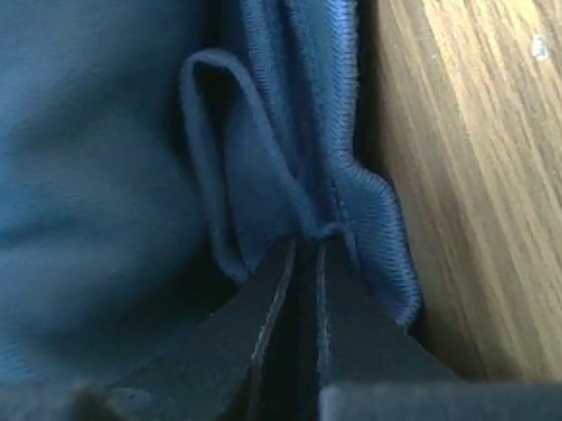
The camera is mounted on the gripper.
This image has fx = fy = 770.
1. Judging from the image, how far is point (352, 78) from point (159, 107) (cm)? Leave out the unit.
3.4
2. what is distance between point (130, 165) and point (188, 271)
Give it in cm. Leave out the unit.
2.1
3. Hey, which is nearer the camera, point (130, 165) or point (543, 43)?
point (543, 43)
